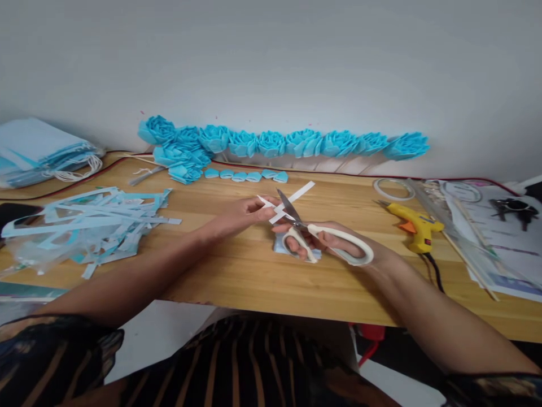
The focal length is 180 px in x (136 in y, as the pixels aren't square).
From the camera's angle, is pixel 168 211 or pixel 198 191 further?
pixel 198 191

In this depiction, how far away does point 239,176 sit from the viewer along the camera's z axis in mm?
411

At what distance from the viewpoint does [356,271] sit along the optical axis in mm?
305

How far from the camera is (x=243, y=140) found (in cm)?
36.8

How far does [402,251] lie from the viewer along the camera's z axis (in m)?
0.344

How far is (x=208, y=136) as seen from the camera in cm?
35.1

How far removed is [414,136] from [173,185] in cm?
49.7

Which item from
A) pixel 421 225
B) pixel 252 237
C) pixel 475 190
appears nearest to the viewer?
pixel 252 237

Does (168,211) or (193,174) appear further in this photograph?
(193,174)

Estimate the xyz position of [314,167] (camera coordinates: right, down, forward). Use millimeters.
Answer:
(110, -123, 469)

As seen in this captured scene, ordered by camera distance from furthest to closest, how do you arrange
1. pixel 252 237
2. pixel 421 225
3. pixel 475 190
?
pixel 475 190, pixel 421 225, pixel 252 237

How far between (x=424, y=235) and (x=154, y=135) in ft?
1.777

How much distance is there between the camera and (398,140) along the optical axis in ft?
1.162

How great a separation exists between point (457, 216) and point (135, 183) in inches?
27.12

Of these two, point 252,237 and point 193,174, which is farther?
point 193,174

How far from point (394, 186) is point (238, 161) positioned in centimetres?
39.6

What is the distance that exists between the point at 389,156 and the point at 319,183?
152 millimetres

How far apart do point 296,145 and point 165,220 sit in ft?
1.019

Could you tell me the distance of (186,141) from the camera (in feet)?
1.162

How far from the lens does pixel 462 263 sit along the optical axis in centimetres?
34.6

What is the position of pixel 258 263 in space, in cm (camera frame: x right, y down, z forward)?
(-2.1, 12.9, 28.8)

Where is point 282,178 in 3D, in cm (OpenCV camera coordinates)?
(2.6, -7.8, 42.5)

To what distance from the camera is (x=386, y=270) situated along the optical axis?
24.3 cm
